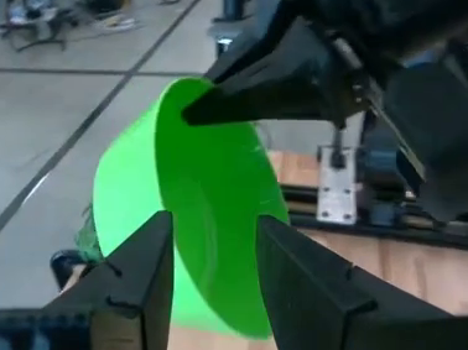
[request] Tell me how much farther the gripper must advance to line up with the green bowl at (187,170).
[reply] Around 11.8 centimetres
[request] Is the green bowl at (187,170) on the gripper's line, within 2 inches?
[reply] Yes
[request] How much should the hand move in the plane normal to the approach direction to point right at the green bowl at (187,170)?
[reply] Left: 0.7 centimetres, then down: 2.8 centimetres
